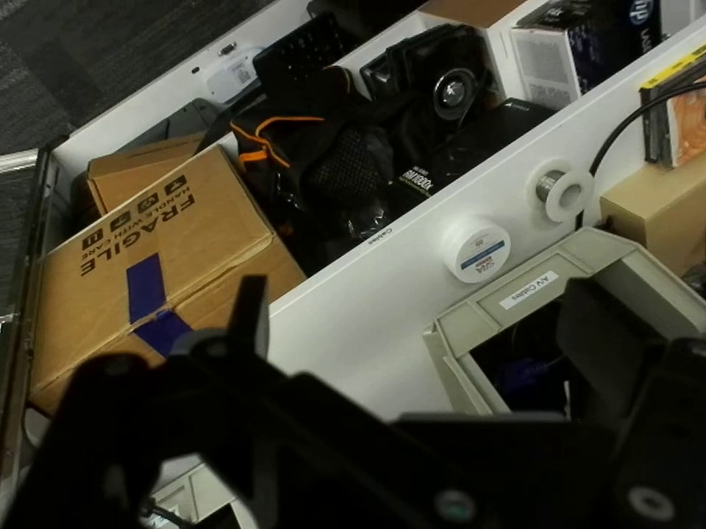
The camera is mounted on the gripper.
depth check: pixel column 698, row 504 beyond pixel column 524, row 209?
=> No.
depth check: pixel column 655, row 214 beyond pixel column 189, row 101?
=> No.
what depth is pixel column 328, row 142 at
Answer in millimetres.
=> Its depth is about 598mm.
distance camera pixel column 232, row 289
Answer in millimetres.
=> About 540mm.
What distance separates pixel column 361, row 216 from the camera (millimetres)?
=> The depth is 612mm.
